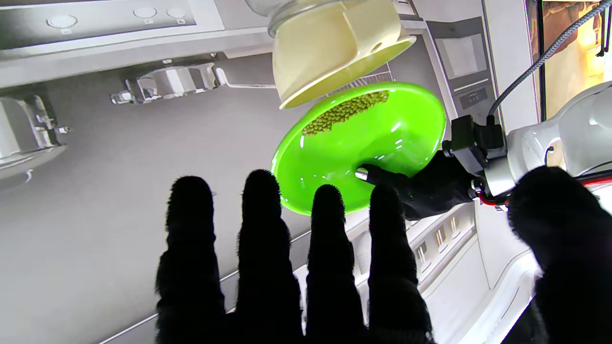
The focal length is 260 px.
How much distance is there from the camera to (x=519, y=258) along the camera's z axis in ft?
3.16

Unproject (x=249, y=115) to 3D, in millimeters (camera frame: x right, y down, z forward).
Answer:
(-107, -92, 447)

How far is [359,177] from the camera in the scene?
1.020 ft

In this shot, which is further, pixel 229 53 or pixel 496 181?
pixel 229 53

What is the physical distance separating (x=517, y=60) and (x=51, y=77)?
128.1 centimetres

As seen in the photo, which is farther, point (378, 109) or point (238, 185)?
point (238, 185)

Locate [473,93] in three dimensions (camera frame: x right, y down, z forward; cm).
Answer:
(52.2, -24.7, 84.2)

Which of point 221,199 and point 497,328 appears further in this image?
point 497,328

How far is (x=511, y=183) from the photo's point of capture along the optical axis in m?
0.24

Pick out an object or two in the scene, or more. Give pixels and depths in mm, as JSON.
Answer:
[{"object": "funnel", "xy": [329, 48], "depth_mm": 157}]

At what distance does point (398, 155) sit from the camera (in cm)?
29.4

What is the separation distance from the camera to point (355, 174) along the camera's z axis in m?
0.31

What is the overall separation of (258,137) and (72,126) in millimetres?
250

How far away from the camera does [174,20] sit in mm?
404

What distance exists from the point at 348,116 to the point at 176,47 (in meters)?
0.32

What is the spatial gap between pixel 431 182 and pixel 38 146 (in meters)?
0.47

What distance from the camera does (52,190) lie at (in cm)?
33.0

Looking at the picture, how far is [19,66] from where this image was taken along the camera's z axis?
0.32 metres
